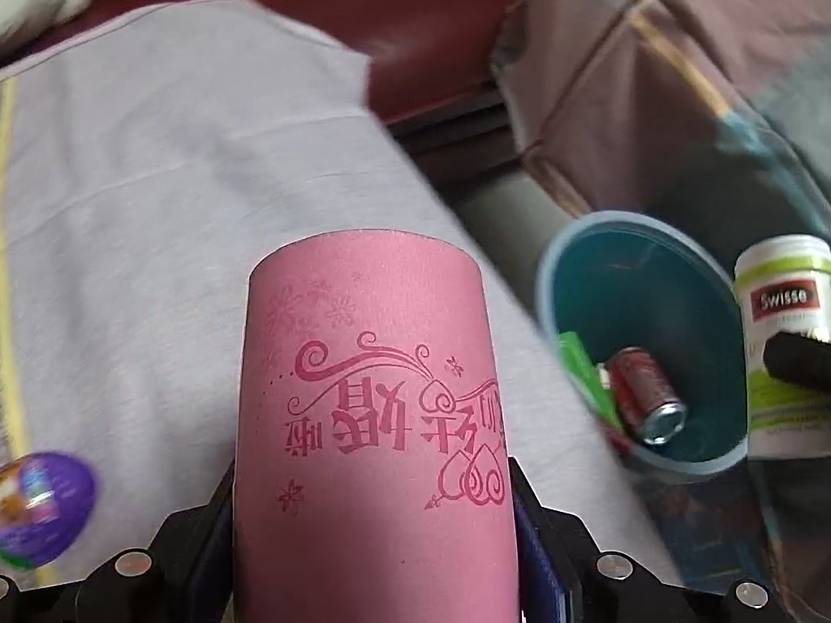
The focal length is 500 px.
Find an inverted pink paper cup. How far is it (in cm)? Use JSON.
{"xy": [377, 469], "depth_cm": 7.8}
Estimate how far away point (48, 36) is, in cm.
43.5
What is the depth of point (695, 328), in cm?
41.1
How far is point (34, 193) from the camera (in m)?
0.260
